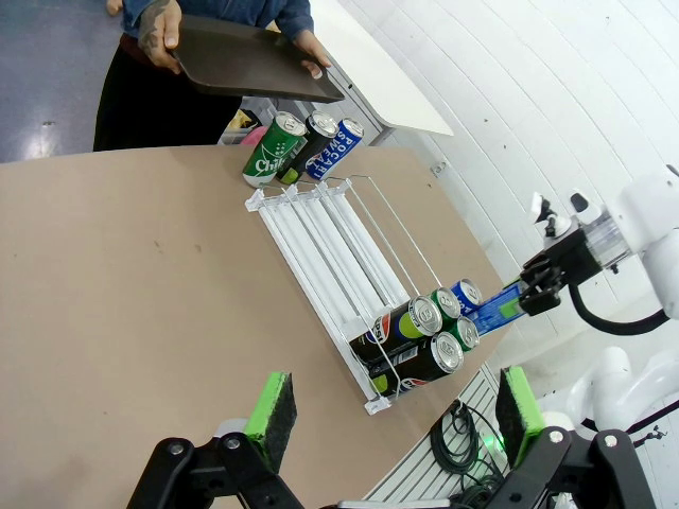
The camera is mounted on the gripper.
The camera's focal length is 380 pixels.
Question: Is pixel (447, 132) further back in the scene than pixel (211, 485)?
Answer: Yes

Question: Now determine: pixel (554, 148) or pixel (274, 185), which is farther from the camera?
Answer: Pixel (554, 148)

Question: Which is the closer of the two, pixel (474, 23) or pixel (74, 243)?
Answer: Pixel (74, 243)

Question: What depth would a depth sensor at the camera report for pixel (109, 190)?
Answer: Approx. 44.8 centimetres

